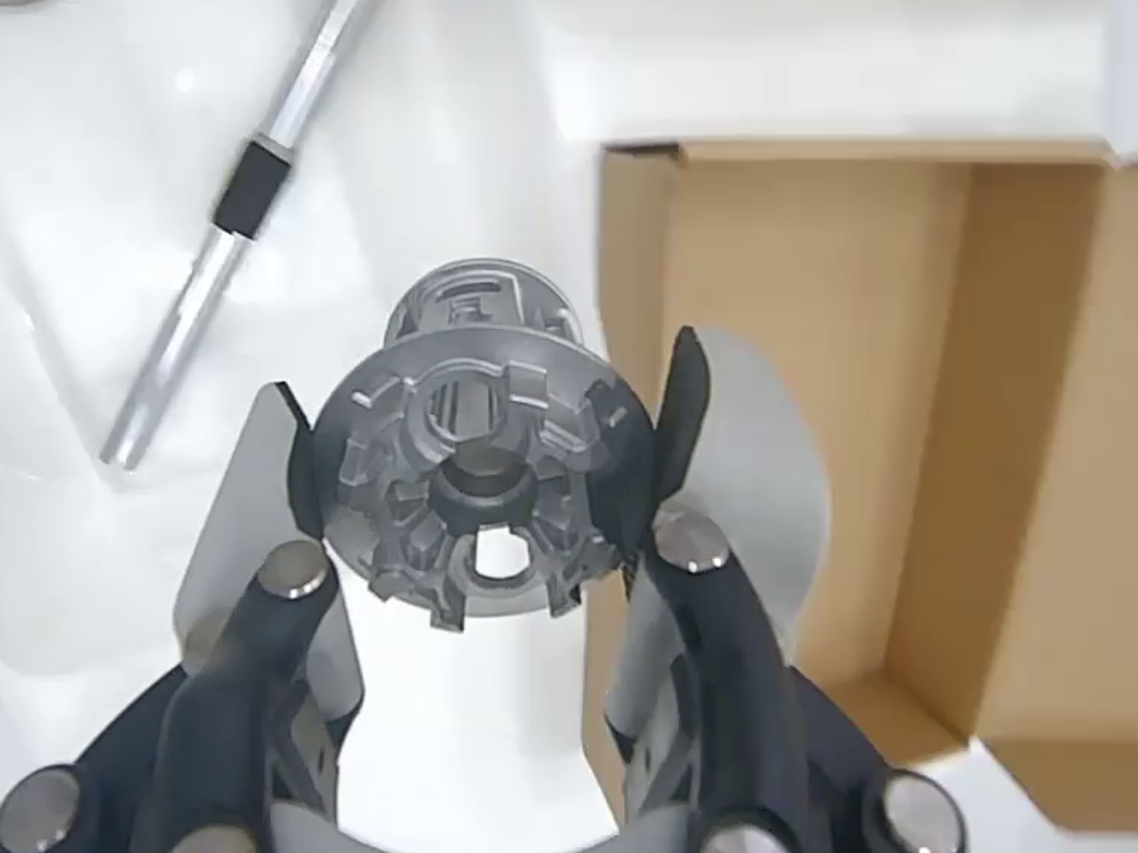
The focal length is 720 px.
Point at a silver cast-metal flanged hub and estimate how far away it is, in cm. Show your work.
Position in the image: (484, 418)
Edges: (387, 597), (579, 337)
Apparent size = sqrt((579 - 387)**2 + (597 - 337)**2) = 323 px
Actual size ~ 5.1 cm
Distance = focal length * actual size / apparent size = 720 * 5.1 / 323 = 11.4 cm
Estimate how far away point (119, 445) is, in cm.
27.9
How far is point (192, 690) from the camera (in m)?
0.07
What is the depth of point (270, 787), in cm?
6.7
